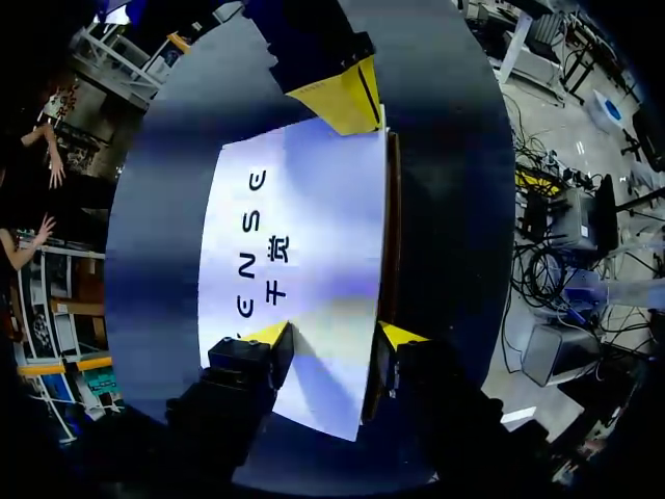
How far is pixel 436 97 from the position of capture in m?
0.157

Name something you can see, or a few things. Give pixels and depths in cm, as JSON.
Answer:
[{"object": "white box", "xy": [301, 261], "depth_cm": 10.6}]

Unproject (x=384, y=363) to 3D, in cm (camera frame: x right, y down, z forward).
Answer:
(2.2, 5.1, 8.2)

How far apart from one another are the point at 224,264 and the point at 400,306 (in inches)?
4.91

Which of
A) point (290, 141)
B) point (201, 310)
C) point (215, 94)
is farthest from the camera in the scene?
point (215, 94)

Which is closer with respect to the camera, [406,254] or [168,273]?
[406,254]

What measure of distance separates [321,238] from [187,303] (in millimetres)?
195

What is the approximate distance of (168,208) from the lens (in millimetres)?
223

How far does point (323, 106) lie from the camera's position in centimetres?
7.7

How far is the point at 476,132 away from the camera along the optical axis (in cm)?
14.6

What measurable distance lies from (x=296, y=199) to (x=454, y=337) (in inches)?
5.78

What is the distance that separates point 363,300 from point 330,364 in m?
0.036

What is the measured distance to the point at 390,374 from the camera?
2.91 inches

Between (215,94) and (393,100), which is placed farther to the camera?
(215,94)

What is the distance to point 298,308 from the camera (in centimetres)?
10.5

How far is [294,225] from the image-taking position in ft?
0.361

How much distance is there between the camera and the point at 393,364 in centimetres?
7.5

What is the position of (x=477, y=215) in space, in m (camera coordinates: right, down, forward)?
(0.110, -0.022, 0.142)
